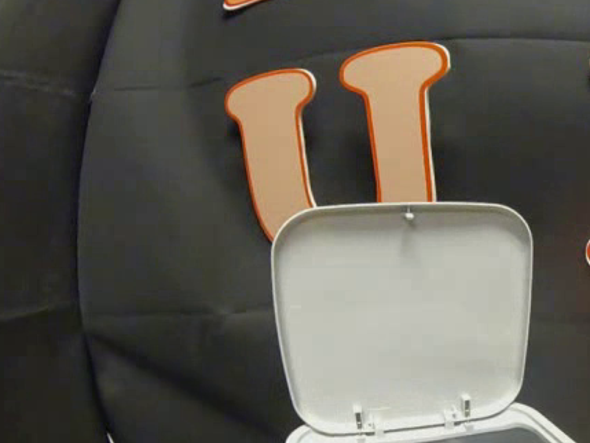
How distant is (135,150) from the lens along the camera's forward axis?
70.7 centimetres

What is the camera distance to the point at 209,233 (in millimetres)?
673

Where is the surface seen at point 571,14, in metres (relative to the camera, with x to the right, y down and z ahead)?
(0.303, -0.321, 0.428)

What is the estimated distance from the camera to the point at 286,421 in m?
0.670

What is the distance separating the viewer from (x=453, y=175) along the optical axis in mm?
497

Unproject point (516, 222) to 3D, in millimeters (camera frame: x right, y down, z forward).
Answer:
(176, -2, 323)

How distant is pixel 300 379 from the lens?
0.348 meters

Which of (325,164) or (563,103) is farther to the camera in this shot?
(325,164)

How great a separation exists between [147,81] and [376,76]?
425 mm

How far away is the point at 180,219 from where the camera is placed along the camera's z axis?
68.4 centimetres

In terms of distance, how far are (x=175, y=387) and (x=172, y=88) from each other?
55.2 centimetres

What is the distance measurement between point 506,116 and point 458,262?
25.3 cm

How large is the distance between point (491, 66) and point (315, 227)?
33.5cm

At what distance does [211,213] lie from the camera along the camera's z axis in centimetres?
67.2

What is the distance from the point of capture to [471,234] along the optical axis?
32.6 cm

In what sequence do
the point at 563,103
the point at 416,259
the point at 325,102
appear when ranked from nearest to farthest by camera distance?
the point at 416,259, the point at 563,103, the point at 325,102

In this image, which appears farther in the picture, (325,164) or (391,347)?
(325,164)

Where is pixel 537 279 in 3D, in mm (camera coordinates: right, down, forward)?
(287, 77, 464)

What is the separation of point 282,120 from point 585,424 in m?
0.652

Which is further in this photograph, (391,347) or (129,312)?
(129,312)

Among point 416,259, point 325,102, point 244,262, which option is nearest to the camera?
point 416,259

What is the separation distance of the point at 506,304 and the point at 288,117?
403mm

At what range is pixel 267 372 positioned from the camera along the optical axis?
0.664 meters
